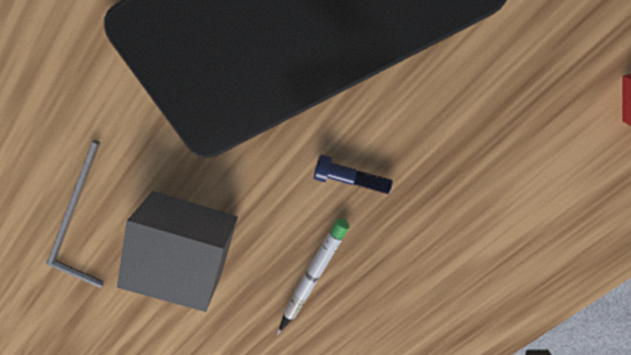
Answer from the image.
The block @ [175, 251] from the phone @ [291, 27], distance?
(A) 17.4 cm
(B) 11.3 cm
(C) 26.9 cm
(D) 7.3 cm
(B)

What's the distance to the phone @ [291, 27] from the camera position?
(A) 7.9 cm
(B) 78.8 cm
(C) 17.1 cm
(D) 36.7 cm
(C)

distance camera the bolt @ [350, 175]
(A) 42.6 cm
(B) 92.2 cm
(C) 19.7 cm
(D) 199.6 cm
(C)

Let me know how far beyond the block @ [175, 251] the spot at pixel [17, 290] sits along the viewing direction.
(A) 2.6 cm
(B) 5.7 cm
(B)

What distance is the spot at pixel [616, 310] from the camera at?
(A) 127.7 cm
(B) 69.9 cm
(A)

